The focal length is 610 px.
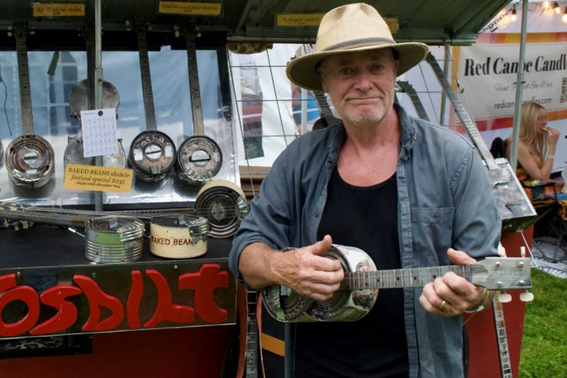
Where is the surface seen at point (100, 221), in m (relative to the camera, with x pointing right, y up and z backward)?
(-0.75, -0.13, -2.47)

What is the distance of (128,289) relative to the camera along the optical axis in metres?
2.32

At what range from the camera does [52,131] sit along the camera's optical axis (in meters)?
3.34

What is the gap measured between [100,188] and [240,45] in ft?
5.22

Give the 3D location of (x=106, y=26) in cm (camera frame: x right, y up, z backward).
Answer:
(-104, 95, -350)

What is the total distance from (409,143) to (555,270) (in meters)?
4.77

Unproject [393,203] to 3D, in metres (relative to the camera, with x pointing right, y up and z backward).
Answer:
(0.30, -0.04, -1.72)

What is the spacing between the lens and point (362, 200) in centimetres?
176

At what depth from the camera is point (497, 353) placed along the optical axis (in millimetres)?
3252

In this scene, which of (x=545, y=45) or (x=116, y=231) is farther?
(x=545, y=45)

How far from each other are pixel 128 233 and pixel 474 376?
6.46 feet

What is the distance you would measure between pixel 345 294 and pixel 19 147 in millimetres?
2211

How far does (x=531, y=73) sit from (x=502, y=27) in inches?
31.8

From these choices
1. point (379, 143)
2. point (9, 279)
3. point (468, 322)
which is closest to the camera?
point (379, 143)

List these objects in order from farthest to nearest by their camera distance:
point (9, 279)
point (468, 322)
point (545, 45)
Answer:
point (545, 45)
point (468, 322)
point (9, 279)

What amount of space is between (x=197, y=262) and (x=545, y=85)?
732 centimetres

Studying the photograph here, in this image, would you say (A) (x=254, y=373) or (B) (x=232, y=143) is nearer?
(A) (x=254, y=373)

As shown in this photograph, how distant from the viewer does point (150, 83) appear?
3476 mm

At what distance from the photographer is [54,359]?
8.84ft

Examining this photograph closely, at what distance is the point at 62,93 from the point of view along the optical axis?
344cm

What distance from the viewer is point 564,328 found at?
15.4 ft

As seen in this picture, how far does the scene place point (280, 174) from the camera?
1890 mm

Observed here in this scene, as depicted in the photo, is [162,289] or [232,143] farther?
[232,143]
